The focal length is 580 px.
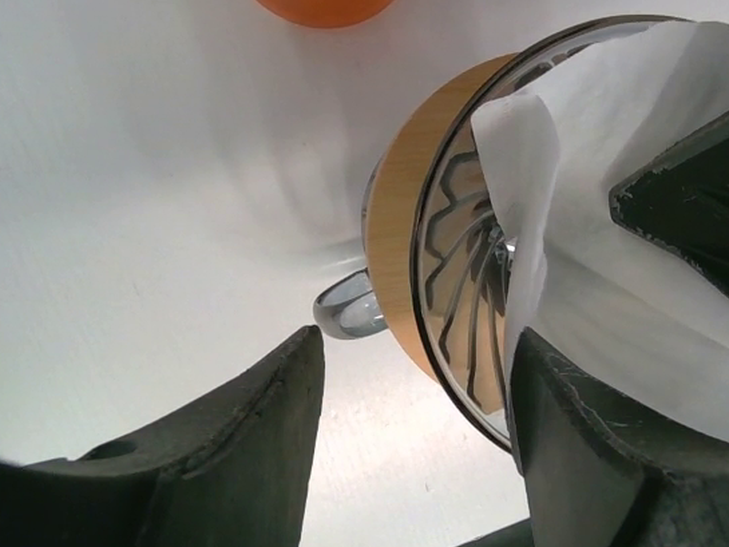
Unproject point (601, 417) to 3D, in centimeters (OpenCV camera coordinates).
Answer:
(3.6, 2.2, 8.3)

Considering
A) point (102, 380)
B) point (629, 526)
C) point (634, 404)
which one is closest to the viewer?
point (629, 526)

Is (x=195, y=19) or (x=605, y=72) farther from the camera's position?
(x=195, y=19)

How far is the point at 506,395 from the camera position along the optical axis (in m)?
0.139

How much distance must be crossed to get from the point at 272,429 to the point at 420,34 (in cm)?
23.1

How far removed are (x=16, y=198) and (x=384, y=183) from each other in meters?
0.191

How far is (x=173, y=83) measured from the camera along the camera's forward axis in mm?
272

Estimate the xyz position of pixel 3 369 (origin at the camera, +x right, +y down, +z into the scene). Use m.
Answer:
(-0.170, 0.045, 0.288)

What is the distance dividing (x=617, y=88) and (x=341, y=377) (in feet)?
0.682

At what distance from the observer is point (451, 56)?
277 mm

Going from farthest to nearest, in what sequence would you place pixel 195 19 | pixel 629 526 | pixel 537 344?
pixel 195 19 > pixel 537 344 > pixel 629 526

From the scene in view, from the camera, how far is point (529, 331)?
0.431 ft

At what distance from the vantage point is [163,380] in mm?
293

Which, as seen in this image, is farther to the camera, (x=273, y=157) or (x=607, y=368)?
(x=273, y=157)

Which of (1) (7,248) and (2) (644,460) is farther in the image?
(1) (7,248)

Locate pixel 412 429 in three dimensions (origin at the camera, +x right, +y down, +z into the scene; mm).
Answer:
(26, 83, 304)

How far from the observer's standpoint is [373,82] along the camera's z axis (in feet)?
0.908

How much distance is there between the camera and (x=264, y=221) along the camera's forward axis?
0.933ft

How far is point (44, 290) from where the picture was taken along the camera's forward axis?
28.4cm

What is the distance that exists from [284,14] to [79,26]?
9.1cm

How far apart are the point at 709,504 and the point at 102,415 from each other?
0.298 metres

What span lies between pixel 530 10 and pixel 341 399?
21.8 centimetres

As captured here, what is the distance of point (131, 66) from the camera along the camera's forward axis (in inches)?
10.64
